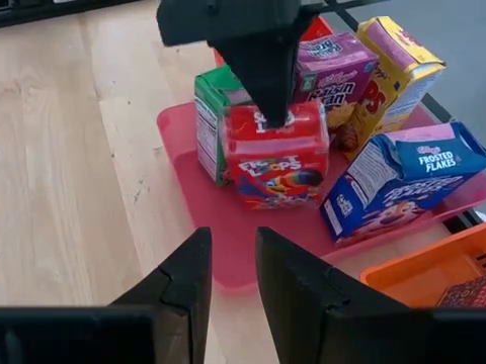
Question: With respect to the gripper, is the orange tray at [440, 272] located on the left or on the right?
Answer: Pretty sure it's right.

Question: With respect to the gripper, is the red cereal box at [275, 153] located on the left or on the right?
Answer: Pretty sure it's right.

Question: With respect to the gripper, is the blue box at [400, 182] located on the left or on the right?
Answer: Pretty sure it's right.

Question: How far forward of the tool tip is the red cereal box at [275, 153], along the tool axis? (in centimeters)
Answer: Roughly 12.1 centimeters.

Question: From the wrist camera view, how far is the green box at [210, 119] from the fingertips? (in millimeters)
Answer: My estimate: 180 millimeters.

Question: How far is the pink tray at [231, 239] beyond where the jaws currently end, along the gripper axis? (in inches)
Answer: The pink tray at [231, 239] is 7.3 inches ahead.

